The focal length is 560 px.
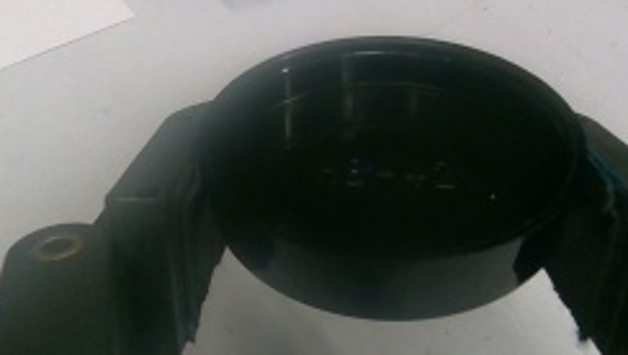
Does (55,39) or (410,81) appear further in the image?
(55,39)

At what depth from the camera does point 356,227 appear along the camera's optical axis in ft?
0.260

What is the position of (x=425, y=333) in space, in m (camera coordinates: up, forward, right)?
(-0.040, 0.146, 0.029)

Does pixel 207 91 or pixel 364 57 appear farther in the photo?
pixel 207 91

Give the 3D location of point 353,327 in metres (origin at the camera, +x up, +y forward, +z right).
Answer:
(-0.037, 0.142, 0.010)

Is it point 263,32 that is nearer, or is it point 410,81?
point 410,81

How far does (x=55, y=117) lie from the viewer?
149 millimetres

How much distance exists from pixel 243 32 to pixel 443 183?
4.59 inches

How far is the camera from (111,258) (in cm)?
6.7

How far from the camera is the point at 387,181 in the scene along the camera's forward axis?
0.083 meters

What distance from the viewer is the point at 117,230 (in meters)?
0.069

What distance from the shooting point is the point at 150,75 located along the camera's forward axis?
16.3 centimetres

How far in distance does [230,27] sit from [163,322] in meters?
0.128

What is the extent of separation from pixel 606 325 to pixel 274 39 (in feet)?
0.444

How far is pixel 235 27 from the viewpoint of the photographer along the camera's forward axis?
181 mm

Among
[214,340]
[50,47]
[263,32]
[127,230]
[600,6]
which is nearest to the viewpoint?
[127,230]

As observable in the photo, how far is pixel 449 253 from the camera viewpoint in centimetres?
6.7

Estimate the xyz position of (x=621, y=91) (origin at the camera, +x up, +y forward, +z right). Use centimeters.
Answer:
(3.4, 21.4, 12.1)

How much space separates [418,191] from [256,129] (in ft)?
0.086

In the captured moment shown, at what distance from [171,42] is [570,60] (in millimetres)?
153

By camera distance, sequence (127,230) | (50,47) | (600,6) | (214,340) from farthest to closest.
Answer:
1. (600,6)
2. (50,47)
3. (214,340)
4. (127,230)

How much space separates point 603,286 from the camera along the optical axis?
75 mm

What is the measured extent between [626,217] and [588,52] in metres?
0.177
